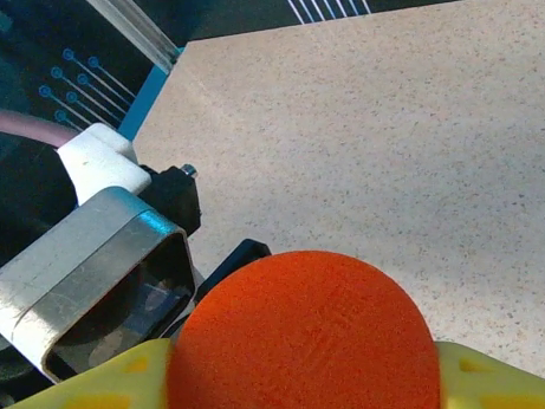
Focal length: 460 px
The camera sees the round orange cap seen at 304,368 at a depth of 3.0 inches.
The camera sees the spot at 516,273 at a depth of 14.2 inches.
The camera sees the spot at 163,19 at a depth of 32.1 inches.
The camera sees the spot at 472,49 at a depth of 19.3 inches.
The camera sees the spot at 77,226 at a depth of 4.3 inches.
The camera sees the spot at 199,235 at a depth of 23.0 inches.
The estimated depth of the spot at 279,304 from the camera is 3.3 inches.
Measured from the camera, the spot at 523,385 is 2.8 inches away.
